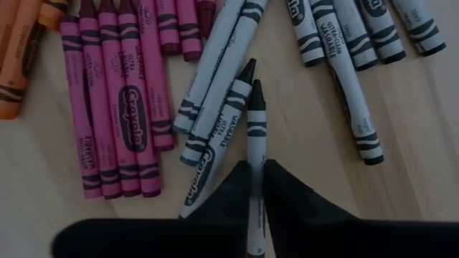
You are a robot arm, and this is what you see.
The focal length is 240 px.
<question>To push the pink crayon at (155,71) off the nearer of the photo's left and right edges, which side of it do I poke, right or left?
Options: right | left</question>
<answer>right</answer>
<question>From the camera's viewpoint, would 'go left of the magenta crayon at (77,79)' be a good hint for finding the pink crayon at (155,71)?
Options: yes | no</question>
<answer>no</answer>
